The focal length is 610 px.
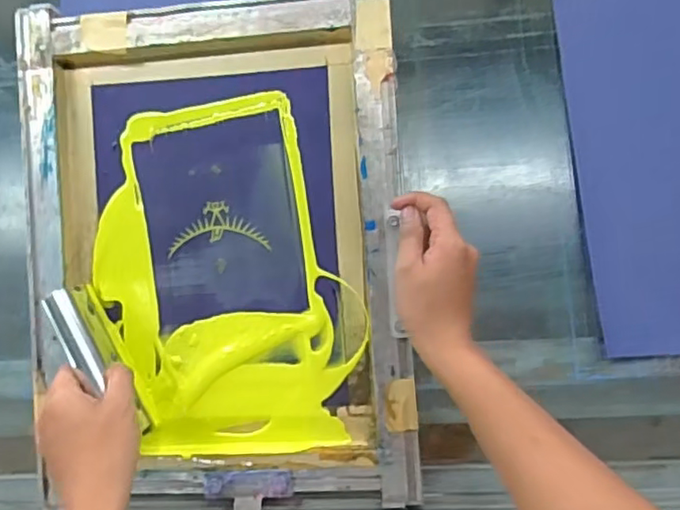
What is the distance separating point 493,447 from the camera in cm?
43.1

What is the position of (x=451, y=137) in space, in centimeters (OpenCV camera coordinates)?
(11.9, -12.6, 64.9)

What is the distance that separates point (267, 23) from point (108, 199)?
0.237 m

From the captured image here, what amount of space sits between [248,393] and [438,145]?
0.324 meters

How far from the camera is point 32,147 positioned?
594 mm

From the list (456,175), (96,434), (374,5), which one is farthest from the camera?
(456,175)

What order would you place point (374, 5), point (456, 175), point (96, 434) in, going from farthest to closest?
point (456, 175) → point (374, 5) → point (96, 434)

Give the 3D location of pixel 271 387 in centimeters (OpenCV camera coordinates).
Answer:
(-6.9, 13.3, 60.6)

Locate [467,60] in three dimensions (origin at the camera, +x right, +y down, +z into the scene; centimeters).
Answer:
(13.8, -21.1, 65.7)

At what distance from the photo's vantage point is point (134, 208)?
60.9 centimetres

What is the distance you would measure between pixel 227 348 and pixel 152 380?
0.281 ft

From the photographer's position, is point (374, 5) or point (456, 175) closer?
point (374, 5)

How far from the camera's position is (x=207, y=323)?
605 millimetres

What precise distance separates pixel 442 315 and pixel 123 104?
387 mm

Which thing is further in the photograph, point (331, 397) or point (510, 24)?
point (510, 24)

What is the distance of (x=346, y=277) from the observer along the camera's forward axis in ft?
1.965

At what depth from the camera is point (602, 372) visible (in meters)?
0.605

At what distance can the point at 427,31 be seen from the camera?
0.673m

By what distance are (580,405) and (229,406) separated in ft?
1.137

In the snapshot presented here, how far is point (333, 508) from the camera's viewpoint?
0.588 meters

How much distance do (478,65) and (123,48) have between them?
1.215ft

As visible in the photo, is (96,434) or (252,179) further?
(252,179)

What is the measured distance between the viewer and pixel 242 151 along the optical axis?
1.990 feet
